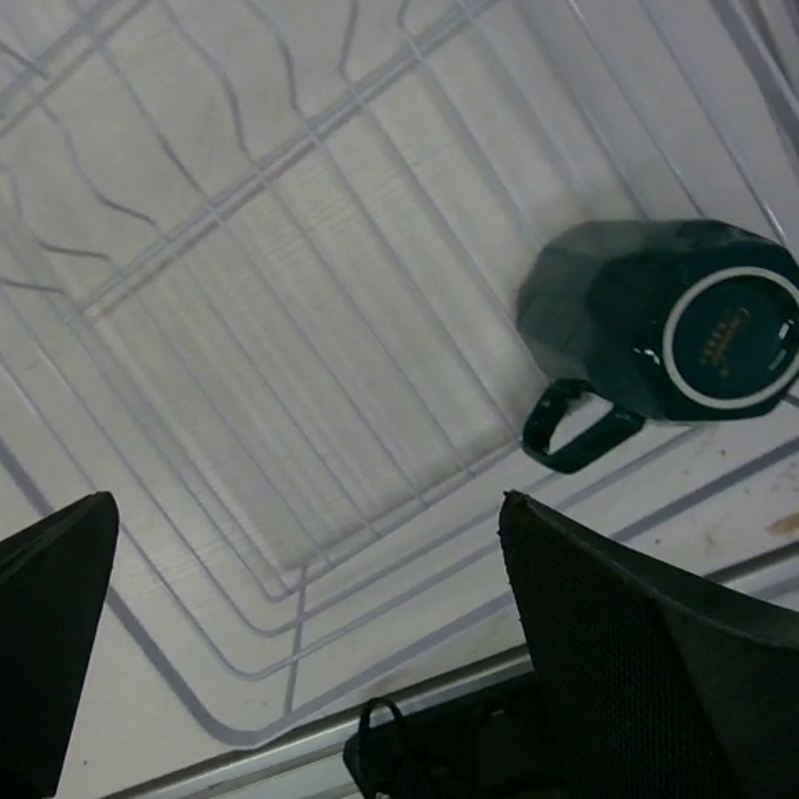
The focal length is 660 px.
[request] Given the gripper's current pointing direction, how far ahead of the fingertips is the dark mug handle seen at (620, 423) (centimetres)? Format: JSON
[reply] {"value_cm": 7.5}
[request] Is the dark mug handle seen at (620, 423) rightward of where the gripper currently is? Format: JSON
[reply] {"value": true}
